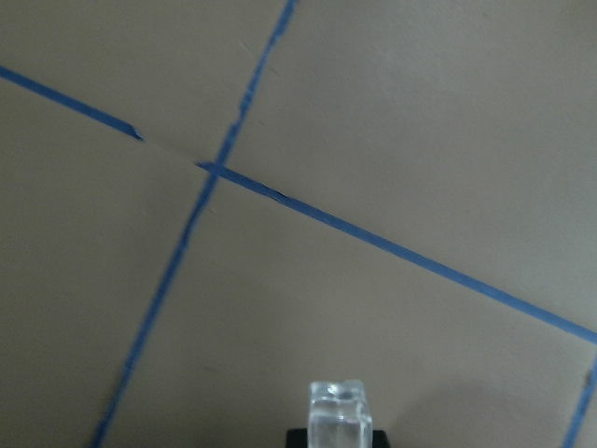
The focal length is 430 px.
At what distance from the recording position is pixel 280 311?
403 millimetres

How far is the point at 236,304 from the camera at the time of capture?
40.2 cm

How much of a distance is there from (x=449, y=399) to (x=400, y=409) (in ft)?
0.15

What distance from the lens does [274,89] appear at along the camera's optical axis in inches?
16.14

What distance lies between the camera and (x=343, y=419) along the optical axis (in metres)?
0.15

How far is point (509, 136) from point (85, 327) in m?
0.44

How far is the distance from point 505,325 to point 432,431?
0.12m

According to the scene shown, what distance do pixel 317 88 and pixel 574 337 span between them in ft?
1.11

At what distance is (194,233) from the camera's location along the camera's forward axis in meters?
0.40

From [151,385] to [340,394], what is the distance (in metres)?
0.29

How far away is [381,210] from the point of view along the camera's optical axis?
40.8 cm

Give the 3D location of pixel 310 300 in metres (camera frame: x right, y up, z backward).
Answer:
(0.010, -0.073, -0.404)

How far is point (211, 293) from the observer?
40.2cm

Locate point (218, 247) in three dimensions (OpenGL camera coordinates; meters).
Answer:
(-0.076, -0.024, -0.403)

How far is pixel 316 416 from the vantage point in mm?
153

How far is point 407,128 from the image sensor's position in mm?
411

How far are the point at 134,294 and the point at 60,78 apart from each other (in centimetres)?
21.5

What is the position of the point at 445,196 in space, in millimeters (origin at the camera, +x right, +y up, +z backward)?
(139, 25, -410)
